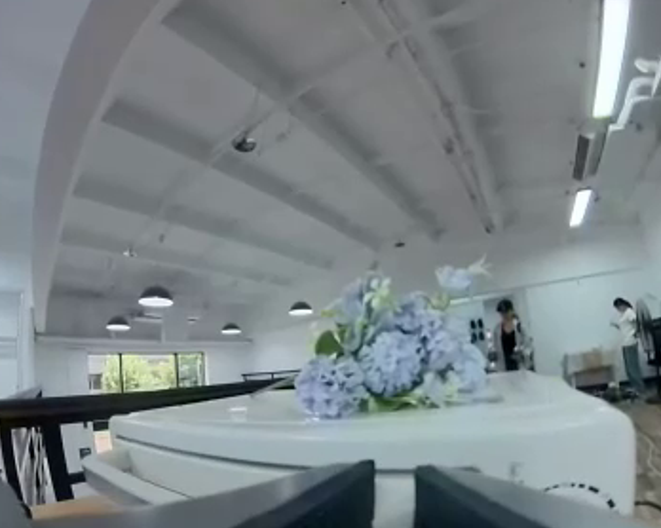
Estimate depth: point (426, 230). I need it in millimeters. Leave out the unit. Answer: 5355
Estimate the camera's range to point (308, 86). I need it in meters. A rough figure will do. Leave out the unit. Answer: 2.62
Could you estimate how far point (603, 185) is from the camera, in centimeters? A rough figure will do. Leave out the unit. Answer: 308
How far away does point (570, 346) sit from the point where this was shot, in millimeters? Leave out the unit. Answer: 3714
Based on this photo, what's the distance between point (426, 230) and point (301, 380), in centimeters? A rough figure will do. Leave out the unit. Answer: 555
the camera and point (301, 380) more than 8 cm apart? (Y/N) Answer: Y.
